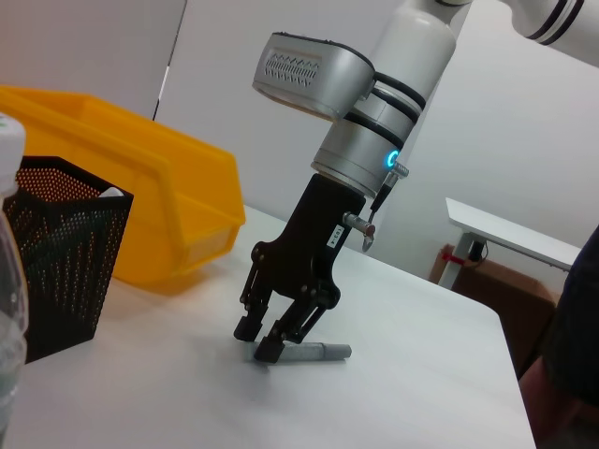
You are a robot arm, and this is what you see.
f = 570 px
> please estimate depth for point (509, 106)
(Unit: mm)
2497
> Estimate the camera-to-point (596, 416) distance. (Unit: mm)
2380
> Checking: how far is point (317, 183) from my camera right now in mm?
418
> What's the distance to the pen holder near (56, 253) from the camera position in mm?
333
